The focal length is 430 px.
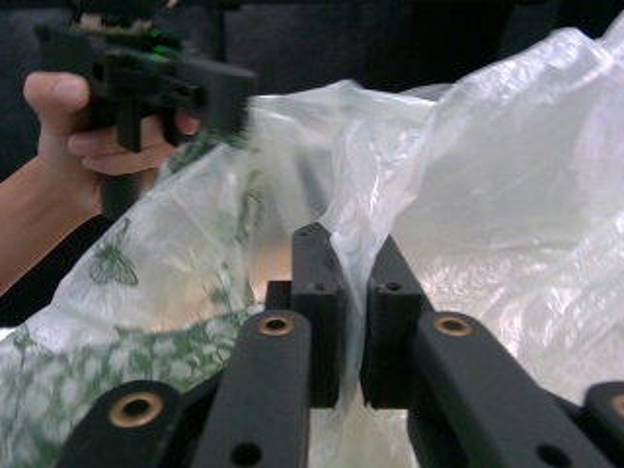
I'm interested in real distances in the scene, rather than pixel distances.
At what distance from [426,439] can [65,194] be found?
0.282 metres

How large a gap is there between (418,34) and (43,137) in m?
1.158

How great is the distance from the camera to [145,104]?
22.2 cm

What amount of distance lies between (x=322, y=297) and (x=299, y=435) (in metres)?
0.031

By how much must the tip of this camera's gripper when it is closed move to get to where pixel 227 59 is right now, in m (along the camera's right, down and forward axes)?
(-0.224, -0.455, 0.966)

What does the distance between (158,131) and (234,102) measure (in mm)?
88

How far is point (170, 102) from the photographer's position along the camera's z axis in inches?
7.59

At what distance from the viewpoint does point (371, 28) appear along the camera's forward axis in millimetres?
1134

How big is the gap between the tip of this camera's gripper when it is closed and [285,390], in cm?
6.0

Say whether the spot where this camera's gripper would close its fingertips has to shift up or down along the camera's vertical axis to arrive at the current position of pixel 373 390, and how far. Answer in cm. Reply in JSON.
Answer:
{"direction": "down", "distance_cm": 2.3}

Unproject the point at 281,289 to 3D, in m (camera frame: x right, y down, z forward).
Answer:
(-0.007, 0.012, 0.092)

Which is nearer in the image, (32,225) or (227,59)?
(32,225)

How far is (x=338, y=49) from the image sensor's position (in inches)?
44.58

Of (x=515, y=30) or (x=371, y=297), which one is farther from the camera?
(x=515, y=30)

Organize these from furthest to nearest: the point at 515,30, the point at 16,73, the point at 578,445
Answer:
the point at 515,30
the point at 16,73
the point at 578,445

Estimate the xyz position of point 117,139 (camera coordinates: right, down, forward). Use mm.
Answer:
(-105, -51, 226)

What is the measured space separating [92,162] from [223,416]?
0.237 meters

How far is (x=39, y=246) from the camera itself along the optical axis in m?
0.299

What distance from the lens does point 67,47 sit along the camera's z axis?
0.204m

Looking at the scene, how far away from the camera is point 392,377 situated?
0.079 meters

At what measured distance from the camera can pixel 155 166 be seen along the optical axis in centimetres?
26.1

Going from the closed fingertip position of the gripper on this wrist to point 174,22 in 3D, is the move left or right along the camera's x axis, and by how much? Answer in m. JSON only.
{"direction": "left", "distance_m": 0.336}

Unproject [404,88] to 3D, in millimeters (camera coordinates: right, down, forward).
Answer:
(272, -428, 1251)

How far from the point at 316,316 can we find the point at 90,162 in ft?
0.722

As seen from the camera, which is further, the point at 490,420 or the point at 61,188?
the point at 61,188

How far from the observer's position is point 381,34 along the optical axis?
114.9 cm

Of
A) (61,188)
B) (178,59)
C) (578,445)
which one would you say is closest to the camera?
(578,445)
